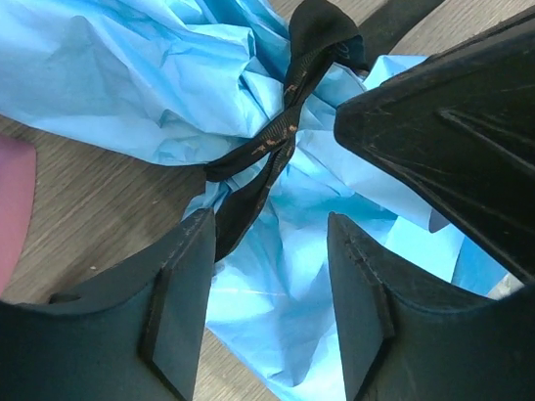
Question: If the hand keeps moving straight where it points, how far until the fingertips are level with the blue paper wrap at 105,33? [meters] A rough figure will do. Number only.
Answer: 0.04

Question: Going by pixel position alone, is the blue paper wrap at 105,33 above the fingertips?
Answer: Yes.

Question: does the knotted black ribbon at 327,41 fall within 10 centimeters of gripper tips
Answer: Yes.

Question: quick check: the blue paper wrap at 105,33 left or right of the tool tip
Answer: left

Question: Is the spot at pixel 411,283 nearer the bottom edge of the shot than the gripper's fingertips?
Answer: Yes.

